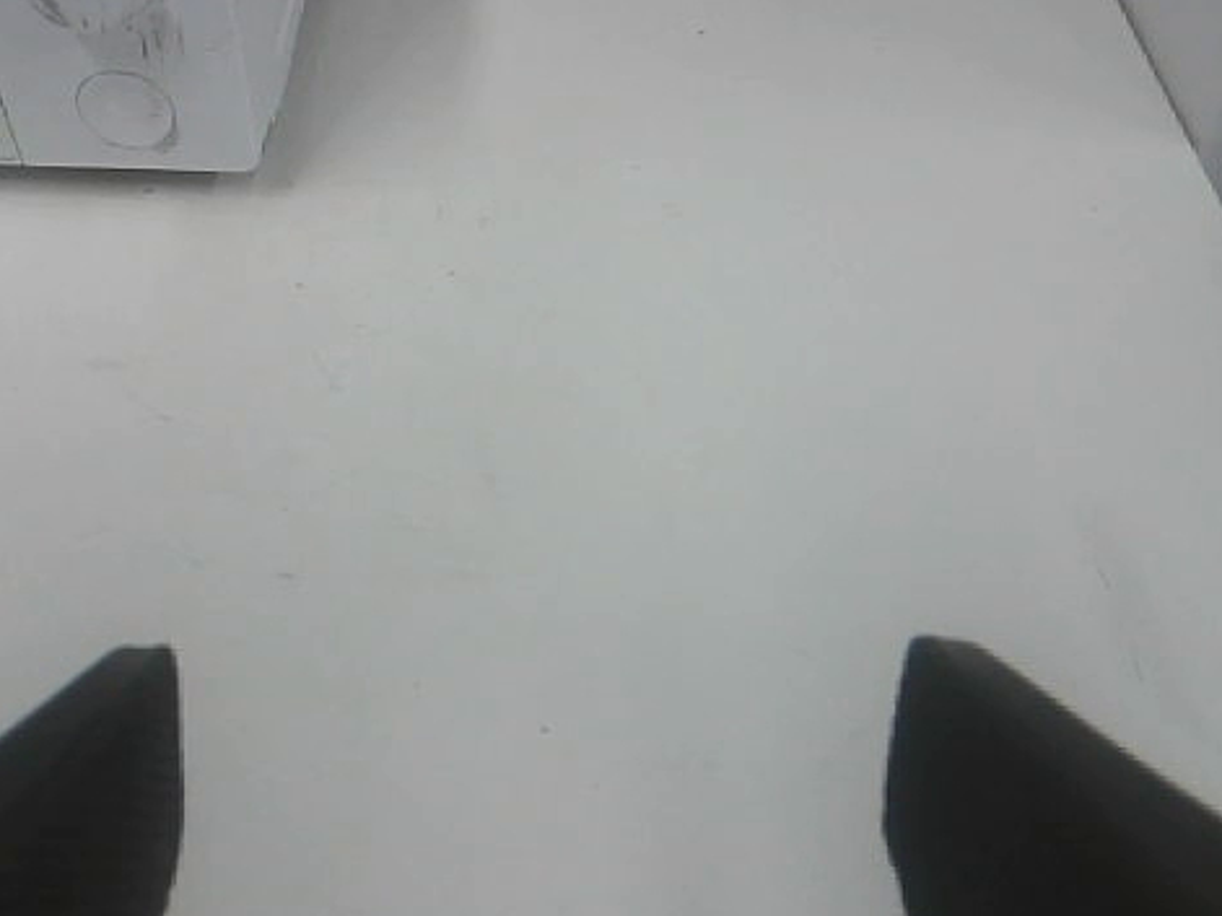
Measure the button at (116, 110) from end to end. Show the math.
Physical span ≈ 3.6 cm
Endpoints: (79, 110), (172, 110)
Span in the image = 172 - 79 = 93 px
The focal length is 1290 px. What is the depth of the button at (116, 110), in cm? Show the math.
Distance = focal length × physical span / span in the image = 1290 × 3.6 / 93 = 49.9 cm
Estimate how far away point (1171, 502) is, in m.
0.443
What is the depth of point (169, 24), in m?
0.464
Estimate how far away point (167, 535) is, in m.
0.423
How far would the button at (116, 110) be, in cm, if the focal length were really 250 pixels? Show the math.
Distance = focal length × physical span / span in the image = 250 × 3.6 / 93 = 9.7 cm
